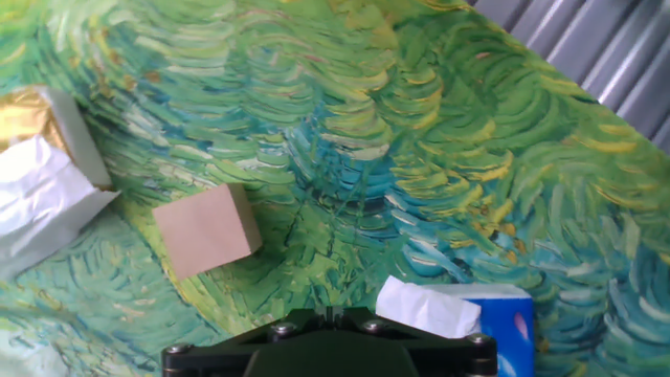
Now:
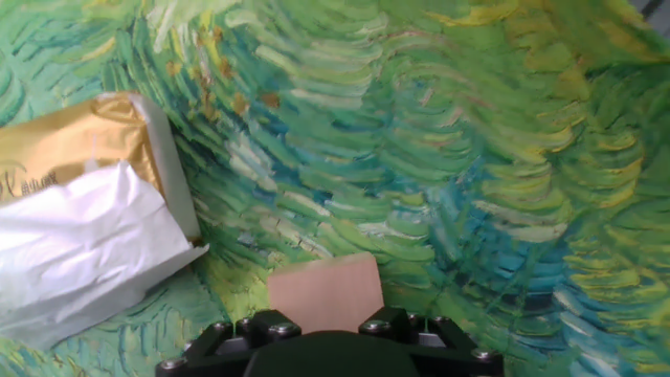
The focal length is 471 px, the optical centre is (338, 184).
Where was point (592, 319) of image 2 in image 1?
[415, 213]
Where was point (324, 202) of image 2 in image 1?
[206, 149]
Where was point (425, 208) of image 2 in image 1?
[284, 144]
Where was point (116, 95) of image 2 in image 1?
[26, 88]
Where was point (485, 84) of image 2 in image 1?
[317, 44]
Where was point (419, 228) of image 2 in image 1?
[281, 159]
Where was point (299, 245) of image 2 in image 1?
[193, 183]
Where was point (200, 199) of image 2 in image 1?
[109, 158]
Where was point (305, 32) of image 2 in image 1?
[172, 21]
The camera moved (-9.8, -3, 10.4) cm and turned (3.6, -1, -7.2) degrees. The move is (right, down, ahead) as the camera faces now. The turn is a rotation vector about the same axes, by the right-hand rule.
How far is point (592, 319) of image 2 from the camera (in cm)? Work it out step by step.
Match in image 1: (415, 213)
Lens distortion: small
Without the rotation = (415, 213) rotated by (-3.6, 1, 7.2) degrees = (418, 253)
Parallax in x = 418 - 592 = -174 px
Pixels from centre = 418 - 338 = 80 px
Depth = (focal length × move right - pixels from centre × move ahead) / parallax = (471 × (-9.8) - 80 × 10.4) / (-174) = (-4615.8 - 832) / (-174) = -5447.8 / (-174) = 31.3 cm
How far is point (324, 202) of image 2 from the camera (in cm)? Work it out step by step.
Match in image 1: (206, 149)
Lens distortion: small
Without the rotation = (206, 149) rotated by (-3.6, 1, 7.2) degrees = (219, 163)
Parallax in x = 219 - 324 = -105 px
Pixels from centre = 219 - 338 = -119 px
Depth = (focal length × move right - pixels from centre × move ahead) / parallax = (471 × (-9.8) - (-119) × 10.4) / (-105) = (-4615.8 - (-1237.6)) / (-105) = -3378.2 / (-105) = 32.2 cm
